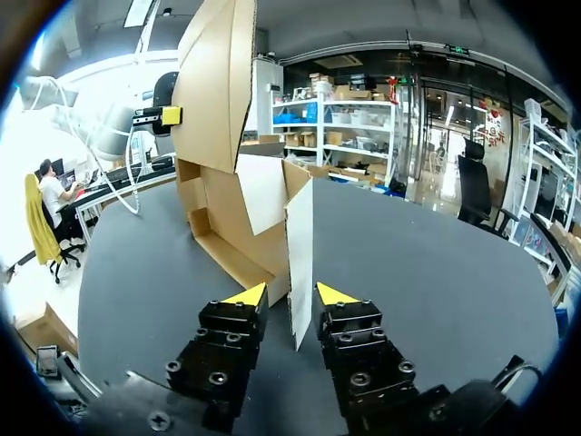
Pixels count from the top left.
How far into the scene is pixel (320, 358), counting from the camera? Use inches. 4.9 inches
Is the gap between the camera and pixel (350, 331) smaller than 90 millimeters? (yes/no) yes
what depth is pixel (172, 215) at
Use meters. 0.369 meters
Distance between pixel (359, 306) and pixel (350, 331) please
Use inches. 0.6 inches
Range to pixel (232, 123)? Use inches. 3.9 inches
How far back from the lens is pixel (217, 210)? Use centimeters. 27.0 centimeters
